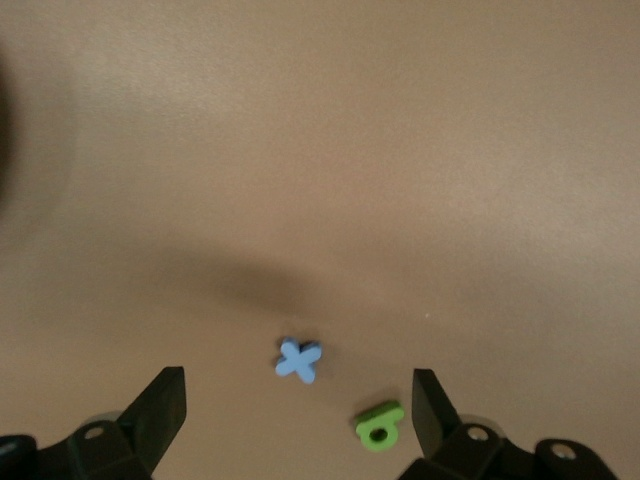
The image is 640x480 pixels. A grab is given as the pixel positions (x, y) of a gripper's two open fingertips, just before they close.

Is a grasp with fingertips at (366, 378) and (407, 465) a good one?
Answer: Yes

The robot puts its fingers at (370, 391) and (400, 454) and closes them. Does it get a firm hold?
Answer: Yes

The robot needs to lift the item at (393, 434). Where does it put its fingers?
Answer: [[367, 396], [398, 451]]

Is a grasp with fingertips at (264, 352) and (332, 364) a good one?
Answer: Yes

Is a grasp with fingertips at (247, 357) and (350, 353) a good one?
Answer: Yes

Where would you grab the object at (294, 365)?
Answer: [[240, 354], [356, 361]]

